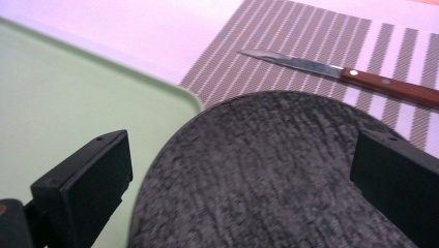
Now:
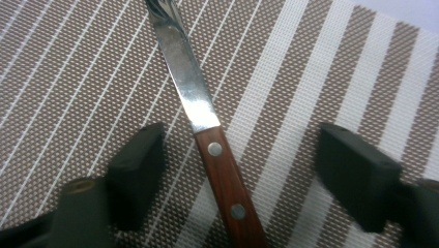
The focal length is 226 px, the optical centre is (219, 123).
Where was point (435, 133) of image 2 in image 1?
out of view
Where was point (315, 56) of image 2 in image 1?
[390, 47]
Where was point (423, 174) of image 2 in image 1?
out of view
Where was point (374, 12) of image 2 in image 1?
[417, 31]
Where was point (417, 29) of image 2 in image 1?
out of view
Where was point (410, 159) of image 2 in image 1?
out of view
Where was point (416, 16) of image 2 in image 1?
out of view
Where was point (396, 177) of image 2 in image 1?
on the gripper
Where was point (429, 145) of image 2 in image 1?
out of view
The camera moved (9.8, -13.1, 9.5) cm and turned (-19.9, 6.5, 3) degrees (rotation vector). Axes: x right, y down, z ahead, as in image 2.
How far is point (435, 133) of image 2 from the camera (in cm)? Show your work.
In image 1: out of view, so can't triangulate
Estimated depth ≈ 10.6 cm
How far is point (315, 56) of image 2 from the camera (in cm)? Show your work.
In image 1: (390, 47)
Lens distortion: small
Corrected for the turn = (390, 47) rotated by (19.9, -6.5, -3) degrees = (375, -55)
Disparity in y = -55 - 56 = -111 px
Pixels from centre = -55 - 123 = -178 px
Depth = (focal length * move down - pixels from centre * move ahead) / disparity = (226 * (-13.1) - (-178) * 9.5) / (-111) = (-2960.6 - (-1691)) / (-111) = -1269.6 / (-111) = 11.4 cm
